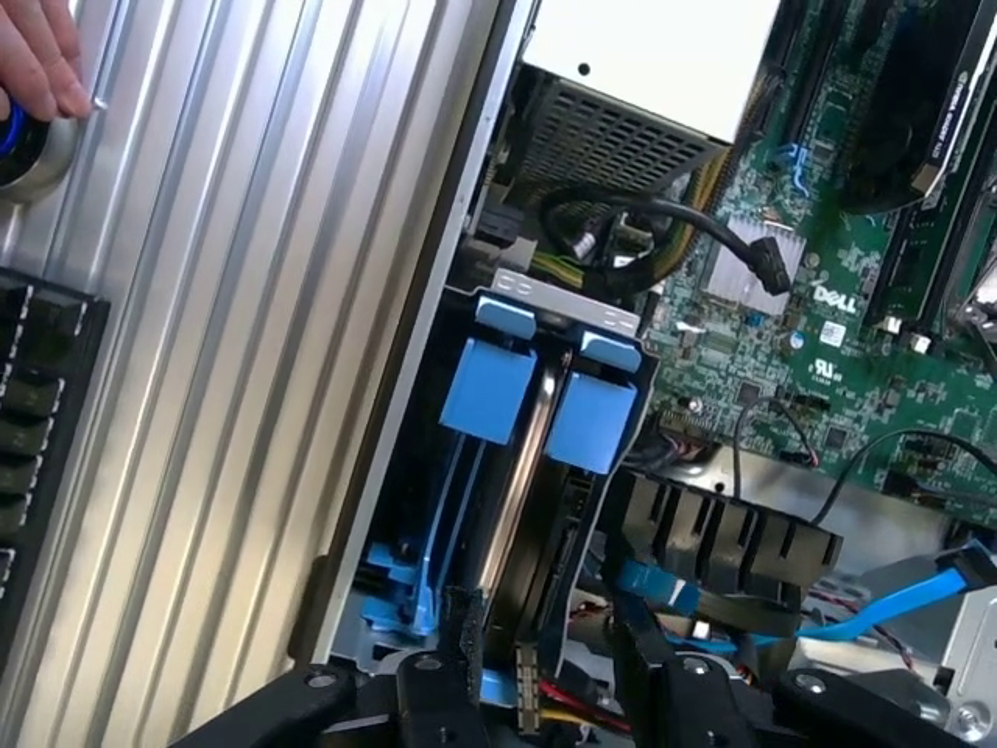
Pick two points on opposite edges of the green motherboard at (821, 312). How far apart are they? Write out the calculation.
True size ≈ 20.9 cm
Edge pixels: (821, 84), (821, 471)
Apparent size = 471 − 84 = 387 px
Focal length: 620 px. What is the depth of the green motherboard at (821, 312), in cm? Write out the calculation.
Depth = focal length × true size / apparent size = 620 × 20.9 / 387 = 33.5 cm
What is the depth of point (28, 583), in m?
0.306
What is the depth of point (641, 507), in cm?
25.0
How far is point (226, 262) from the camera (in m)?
0.315
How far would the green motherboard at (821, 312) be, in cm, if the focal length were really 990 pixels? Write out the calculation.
Depth = focal length × true size / apparent size = 990 × 20.9 / 387 = 53.5 cm
